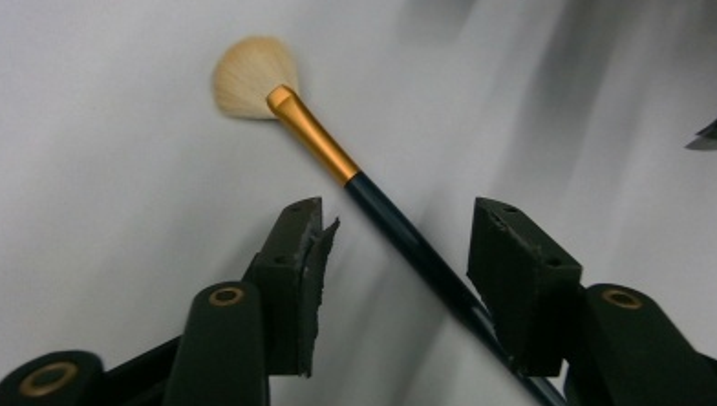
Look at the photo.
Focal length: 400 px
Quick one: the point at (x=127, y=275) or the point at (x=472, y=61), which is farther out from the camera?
point at (x=472, y=61)

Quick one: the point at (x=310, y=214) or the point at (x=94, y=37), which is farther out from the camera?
point at (x=94, y=37)

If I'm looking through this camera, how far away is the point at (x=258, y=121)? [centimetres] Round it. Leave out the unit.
12

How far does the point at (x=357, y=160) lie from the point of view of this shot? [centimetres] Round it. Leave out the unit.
12

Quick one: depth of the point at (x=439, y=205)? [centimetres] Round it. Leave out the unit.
12

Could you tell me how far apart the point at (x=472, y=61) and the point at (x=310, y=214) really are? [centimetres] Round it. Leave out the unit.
9

